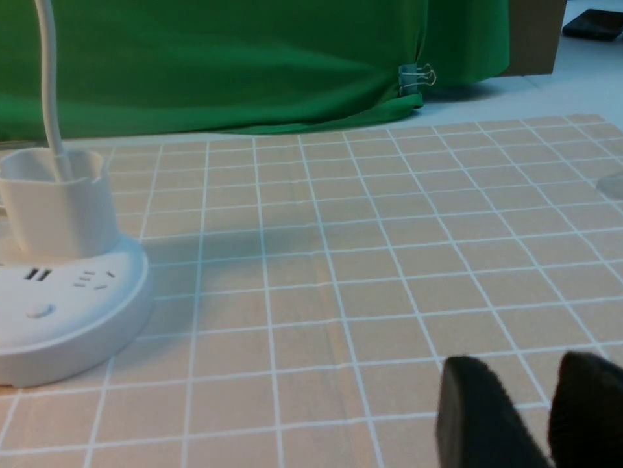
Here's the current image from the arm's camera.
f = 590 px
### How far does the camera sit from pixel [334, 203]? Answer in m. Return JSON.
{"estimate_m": 0.509}

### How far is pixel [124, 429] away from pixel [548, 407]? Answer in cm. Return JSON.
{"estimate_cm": 22.6}

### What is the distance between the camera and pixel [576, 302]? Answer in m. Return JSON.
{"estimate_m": 0.395}

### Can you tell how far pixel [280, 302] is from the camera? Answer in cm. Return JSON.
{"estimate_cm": 39.5}

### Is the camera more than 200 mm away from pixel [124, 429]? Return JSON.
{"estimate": true}

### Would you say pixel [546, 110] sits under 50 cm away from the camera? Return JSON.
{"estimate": false}

